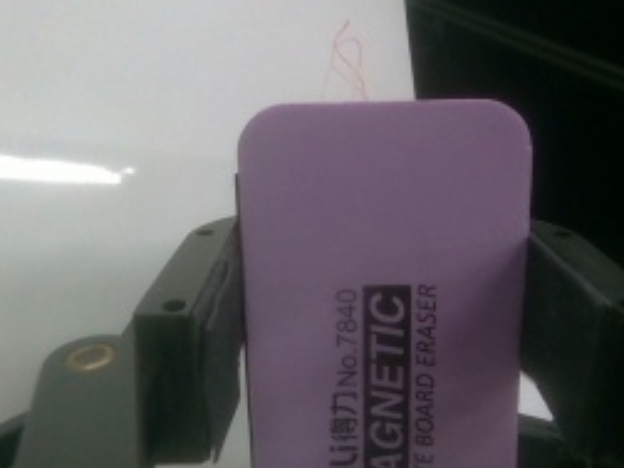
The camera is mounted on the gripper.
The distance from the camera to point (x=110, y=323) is 158 mm.
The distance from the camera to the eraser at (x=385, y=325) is 86 mm.
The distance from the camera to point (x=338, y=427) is 88 mm.
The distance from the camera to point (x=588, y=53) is 908 mm.
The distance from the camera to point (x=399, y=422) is 88 mm.
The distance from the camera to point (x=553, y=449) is 136 mm.
